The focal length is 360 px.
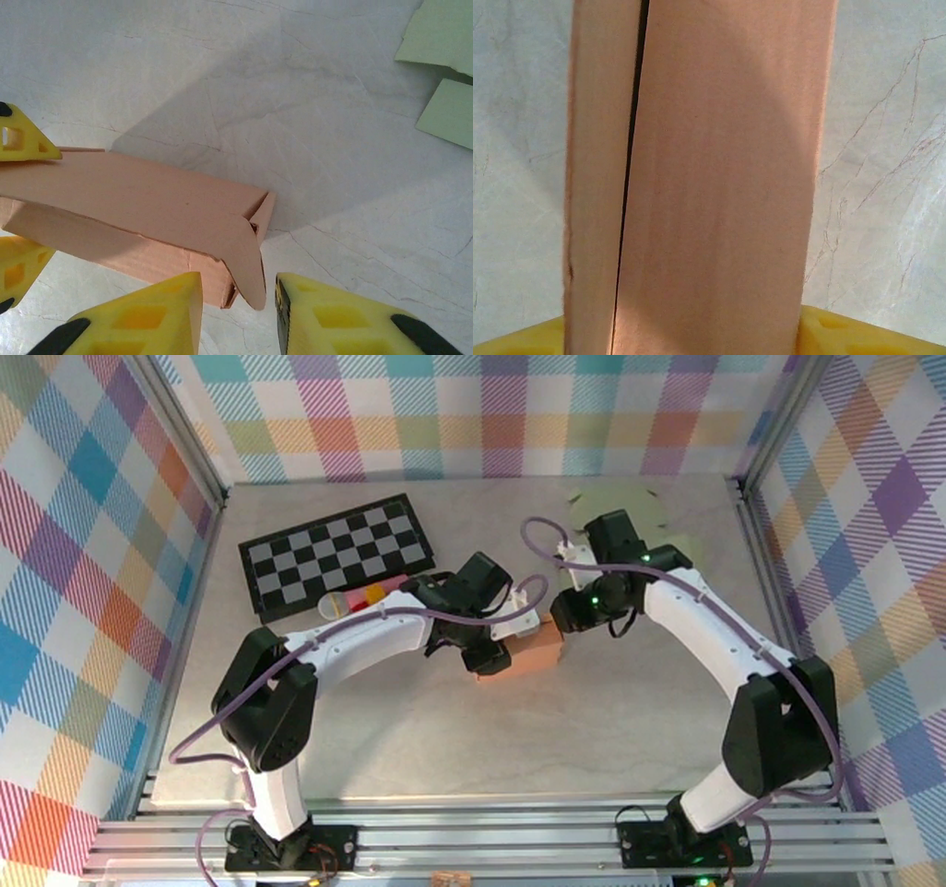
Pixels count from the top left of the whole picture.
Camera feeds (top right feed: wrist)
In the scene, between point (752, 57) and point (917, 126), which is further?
point (917, 126)

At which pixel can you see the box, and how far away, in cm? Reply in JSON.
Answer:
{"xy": [710, 198], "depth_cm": 7.3}

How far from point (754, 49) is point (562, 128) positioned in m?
0.138

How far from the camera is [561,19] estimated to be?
184 mm

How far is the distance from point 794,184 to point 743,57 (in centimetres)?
2.7

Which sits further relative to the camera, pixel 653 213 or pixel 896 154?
pixel 896 154

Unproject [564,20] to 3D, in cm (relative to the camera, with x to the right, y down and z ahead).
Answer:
(-7.4, -8.0, 18.3)

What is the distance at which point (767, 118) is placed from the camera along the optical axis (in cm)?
7.3

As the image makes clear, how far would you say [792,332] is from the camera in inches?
2.95

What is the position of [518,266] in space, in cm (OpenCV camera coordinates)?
(-10.0, 4.7, 18.3)

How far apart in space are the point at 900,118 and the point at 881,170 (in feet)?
0.085

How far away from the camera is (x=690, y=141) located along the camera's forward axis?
0.073 meters

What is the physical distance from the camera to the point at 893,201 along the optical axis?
0.174 metres

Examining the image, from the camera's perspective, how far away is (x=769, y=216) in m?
0.074

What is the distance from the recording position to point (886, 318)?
0.173m

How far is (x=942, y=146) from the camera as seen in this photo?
0.567 feet
